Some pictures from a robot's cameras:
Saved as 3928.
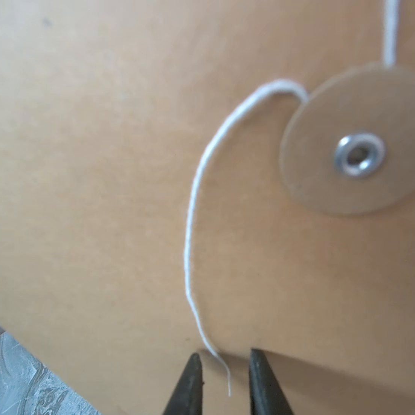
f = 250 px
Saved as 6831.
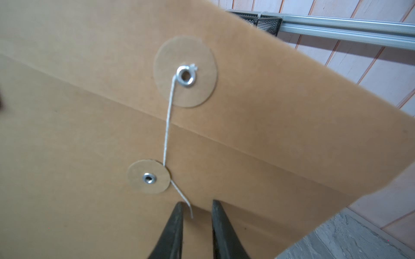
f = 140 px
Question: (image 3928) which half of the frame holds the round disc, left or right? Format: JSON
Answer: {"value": "right"}

